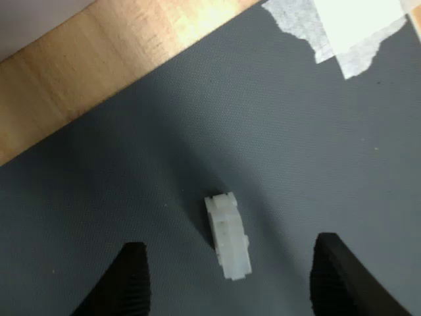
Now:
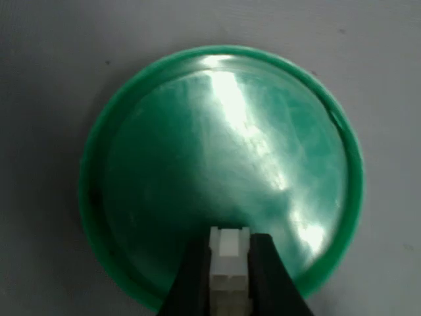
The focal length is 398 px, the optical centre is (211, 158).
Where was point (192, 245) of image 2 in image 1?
on the gripper
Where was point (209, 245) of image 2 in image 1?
on the gripper
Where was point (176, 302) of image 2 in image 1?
on the gripper
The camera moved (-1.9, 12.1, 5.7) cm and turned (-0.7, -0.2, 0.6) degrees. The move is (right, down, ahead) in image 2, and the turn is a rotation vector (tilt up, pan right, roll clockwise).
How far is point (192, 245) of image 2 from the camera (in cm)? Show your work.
Match in image 1: it moves with the camera, so can't triangulate
Depth by eye ≈ 10.6 cm
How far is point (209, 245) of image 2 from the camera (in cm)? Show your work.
Match in image 1: it moves with the camera, so can't triangulate
Depth by eye ≈ 10.6 cm
